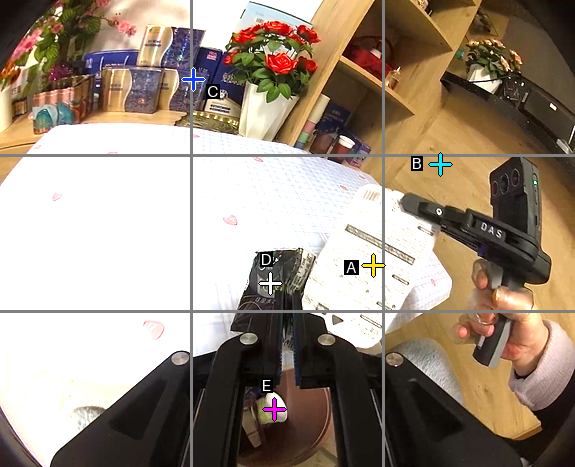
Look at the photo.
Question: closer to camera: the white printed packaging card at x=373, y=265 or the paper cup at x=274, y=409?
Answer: the white printed packaging card

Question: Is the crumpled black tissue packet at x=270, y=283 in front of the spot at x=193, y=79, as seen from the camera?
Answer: yes

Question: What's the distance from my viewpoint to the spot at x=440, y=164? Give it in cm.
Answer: 70cm

